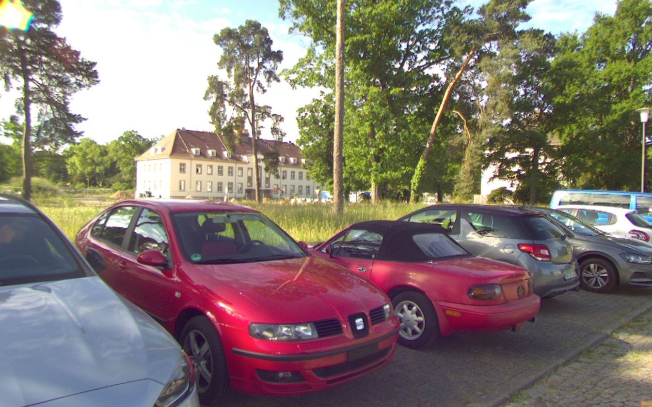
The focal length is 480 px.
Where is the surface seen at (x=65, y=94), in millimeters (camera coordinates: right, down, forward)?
(-23732, -9538, 42067)

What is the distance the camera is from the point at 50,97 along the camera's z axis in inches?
1641

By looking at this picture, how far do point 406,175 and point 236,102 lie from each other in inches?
884

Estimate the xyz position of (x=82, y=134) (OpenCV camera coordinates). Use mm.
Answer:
(-22365, -6107, 42588)

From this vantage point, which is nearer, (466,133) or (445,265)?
(445,265)

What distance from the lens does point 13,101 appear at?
1444 inches

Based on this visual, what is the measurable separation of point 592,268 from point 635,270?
2.21 feet

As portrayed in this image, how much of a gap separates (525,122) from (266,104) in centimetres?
2990

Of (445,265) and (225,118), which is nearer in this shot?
(445,265)

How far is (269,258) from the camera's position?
414 cm

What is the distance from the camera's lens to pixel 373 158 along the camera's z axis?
48.4 m

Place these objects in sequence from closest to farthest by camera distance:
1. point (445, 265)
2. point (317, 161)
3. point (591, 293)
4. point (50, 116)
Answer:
1. point (445, 265)
2. point (591, 293)
3. point (50, 116)
4. point (317, 161)

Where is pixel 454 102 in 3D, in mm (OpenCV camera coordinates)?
(12085, -9211, 46448)

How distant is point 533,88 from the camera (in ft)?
191

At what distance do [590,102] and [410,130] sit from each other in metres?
18.4

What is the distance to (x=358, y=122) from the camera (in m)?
47.8

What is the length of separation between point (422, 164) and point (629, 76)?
92.0 ft

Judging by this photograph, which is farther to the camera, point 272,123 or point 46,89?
point 272,123

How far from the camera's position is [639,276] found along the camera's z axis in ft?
28.1

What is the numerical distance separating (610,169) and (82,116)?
52.1m

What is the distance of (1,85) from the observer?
35990mm

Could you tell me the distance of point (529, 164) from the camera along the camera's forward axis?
172ft

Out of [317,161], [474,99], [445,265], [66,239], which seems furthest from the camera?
[317,161]
